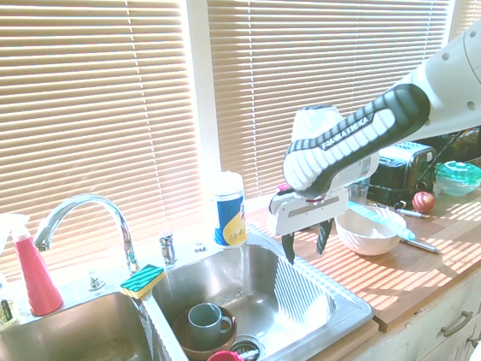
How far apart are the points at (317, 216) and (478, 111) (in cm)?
39.4
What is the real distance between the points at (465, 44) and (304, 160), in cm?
24.1
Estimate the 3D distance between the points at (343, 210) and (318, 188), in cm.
26.5
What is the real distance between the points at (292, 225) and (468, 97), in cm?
40.0
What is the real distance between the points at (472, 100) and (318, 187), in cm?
22.7
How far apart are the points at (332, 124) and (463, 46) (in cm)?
24.8
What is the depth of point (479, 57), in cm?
35.2
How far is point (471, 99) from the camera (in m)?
0.369
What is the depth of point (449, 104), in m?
0.381
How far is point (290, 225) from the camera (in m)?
0.699
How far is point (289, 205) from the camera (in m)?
0.676
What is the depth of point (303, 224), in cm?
71.8
